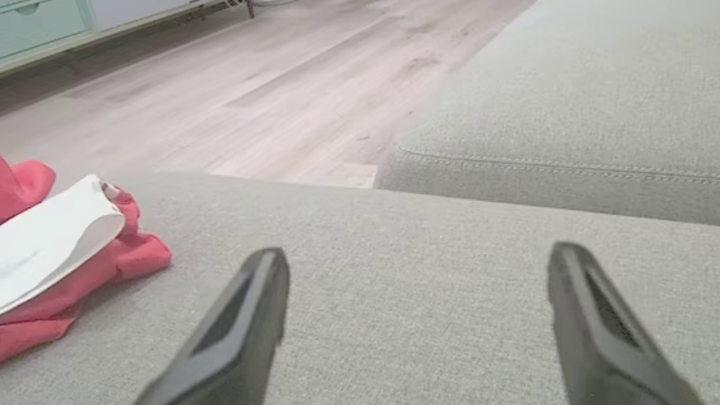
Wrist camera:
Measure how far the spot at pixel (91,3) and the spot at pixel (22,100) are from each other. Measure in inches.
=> 17.4
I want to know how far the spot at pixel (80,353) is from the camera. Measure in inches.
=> 14.3
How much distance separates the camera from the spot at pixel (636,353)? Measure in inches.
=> 3.2
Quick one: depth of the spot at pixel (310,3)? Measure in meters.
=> 3.472
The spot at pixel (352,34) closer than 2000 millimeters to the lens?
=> no
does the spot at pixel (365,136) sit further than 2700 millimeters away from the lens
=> no
